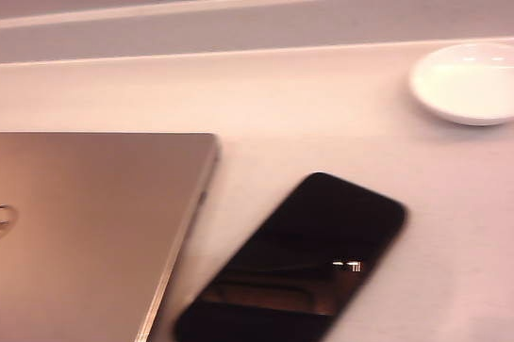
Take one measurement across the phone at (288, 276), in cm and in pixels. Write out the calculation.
Real size ~ 7.9 cm
Edge pixels: (244, 244), (339, 314)
Apparent size = sqrt((339 - 244)**2 + (314 - 244)**2) = 118 px
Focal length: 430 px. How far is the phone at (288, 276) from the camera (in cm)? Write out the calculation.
Depth = focal length * real size / apparent size = 430 * 7.9 / 118 = 28.8 cm
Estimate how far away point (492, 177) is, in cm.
30.7
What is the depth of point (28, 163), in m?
0.39
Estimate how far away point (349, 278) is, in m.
0.27
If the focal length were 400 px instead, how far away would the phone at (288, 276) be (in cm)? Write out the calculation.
Depth = focal length * real size / apparent size = 400 * 7.9 / 118 = 26.8 cm
